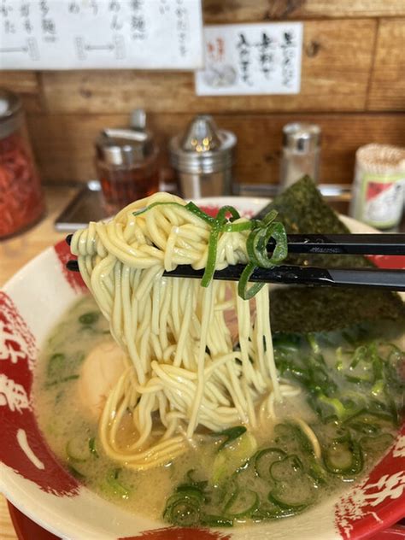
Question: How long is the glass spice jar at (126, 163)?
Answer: 0.112 meters

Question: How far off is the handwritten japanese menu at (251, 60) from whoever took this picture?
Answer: 0.850 meters

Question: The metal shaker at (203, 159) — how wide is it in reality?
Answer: 0.070 meters

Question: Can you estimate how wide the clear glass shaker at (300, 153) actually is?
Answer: 0.041 meters

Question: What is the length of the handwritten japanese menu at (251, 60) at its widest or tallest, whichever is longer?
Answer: 0.118 meters

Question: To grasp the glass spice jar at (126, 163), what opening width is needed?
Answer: 0.070 meters

